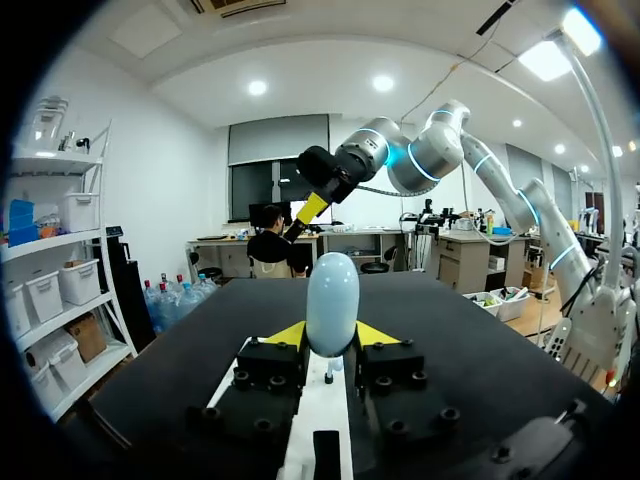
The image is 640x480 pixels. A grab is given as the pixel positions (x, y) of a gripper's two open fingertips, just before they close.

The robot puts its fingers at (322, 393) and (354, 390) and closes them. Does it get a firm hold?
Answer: No

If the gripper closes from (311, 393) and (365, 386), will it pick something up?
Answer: No

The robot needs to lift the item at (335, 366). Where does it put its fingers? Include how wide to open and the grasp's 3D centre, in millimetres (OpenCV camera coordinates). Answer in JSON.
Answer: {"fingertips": [[317, 377], [352, 375]], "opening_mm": 44, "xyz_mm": [7, 163, 223]}

